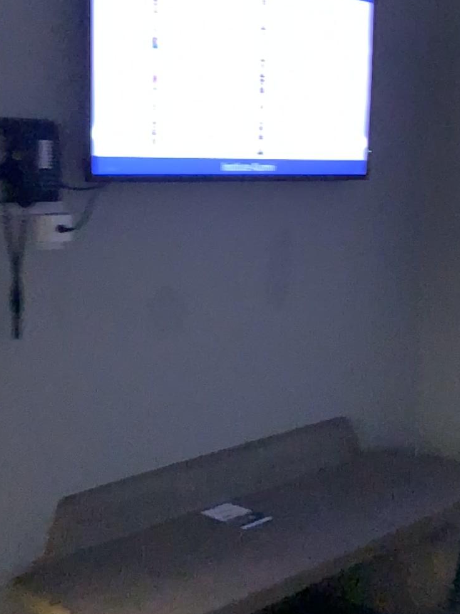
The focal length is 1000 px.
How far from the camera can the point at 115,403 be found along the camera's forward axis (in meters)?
2.89

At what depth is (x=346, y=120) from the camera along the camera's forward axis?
3.40m

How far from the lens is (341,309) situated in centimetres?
364

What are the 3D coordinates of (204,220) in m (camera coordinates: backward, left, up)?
(-3.07, 0.08, 0.27)

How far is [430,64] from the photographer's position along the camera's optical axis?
12.6 ft

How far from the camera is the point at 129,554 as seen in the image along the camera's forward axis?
2.74 metres

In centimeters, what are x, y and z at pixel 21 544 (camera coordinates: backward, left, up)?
(-270, 56, -63)

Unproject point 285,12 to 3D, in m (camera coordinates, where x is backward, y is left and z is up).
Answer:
(-3.12, -0.17, 0.93)

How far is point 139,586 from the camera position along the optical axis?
2529 mm

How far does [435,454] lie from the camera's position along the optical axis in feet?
12.8

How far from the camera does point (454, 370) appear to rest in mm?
3936

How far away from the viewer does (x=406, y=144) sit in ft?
12.5
